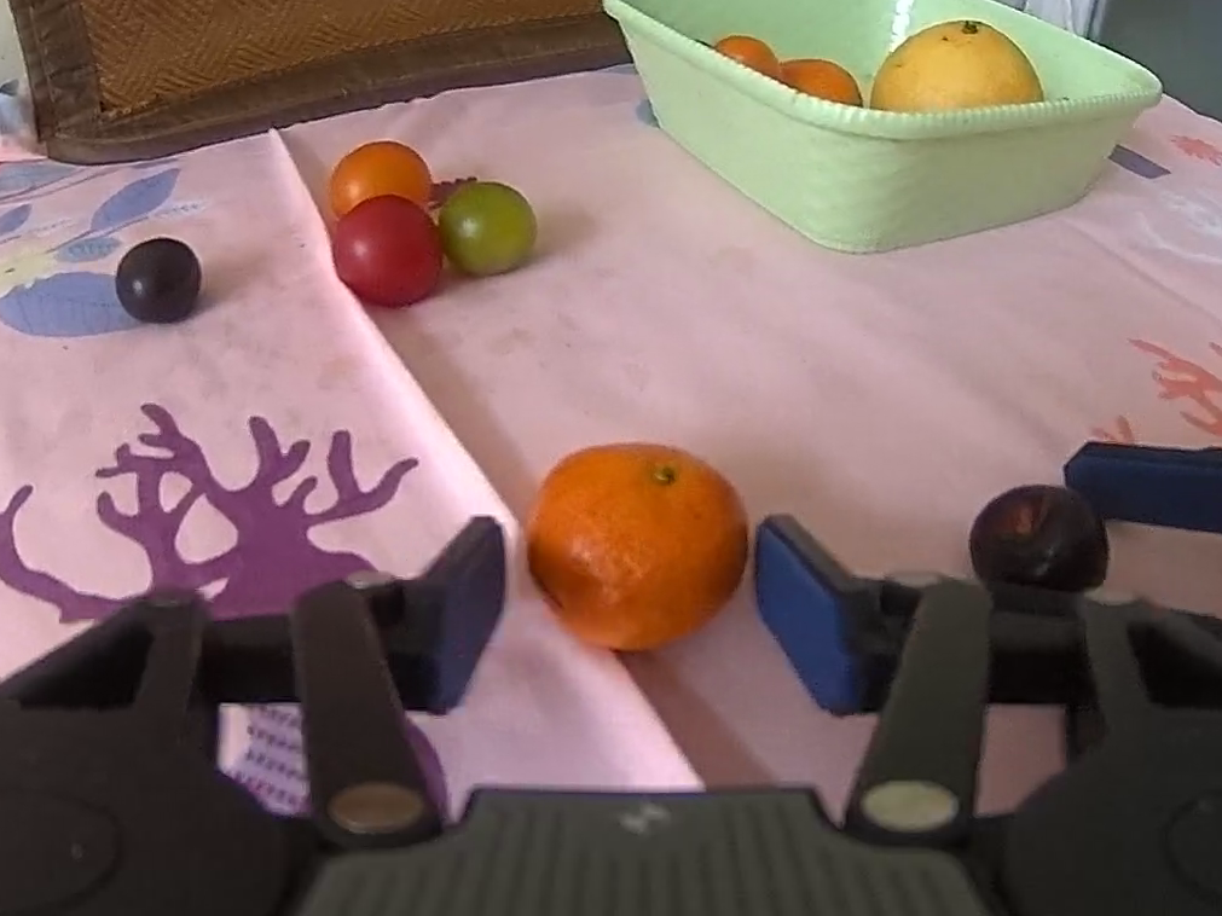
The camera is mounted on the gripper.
Operator: Is the red tomato at x=388, y=258 too big across to fit between gripper fingers set to 5 cm? Answer yes or no.
Robot: No.
Operator: From the red tomato at x=388, y=258 to the orange tomato at x=368, y=170: what is the 3D move in camera-relative left/right, up/down and forward/back? (in cm) Round it.
Robot: 2 cm to the left; 3 cm up; 3 cm forward.
